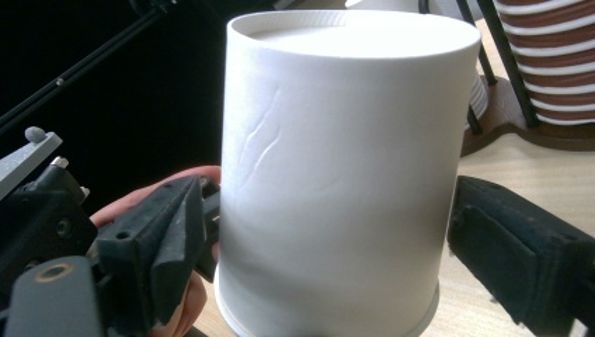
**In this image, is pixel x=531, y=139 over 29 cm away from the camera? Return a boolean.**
False

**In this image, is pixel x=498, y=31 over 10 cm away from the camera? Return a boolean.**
True

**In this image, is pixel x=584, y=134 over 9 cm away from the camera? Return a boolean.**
True

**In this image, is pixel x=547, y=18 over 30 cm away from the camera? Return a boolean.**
False

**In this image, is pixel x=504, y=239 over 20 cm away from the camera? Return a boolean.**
False

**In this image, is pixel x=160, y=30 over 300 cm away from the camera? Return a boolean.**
False

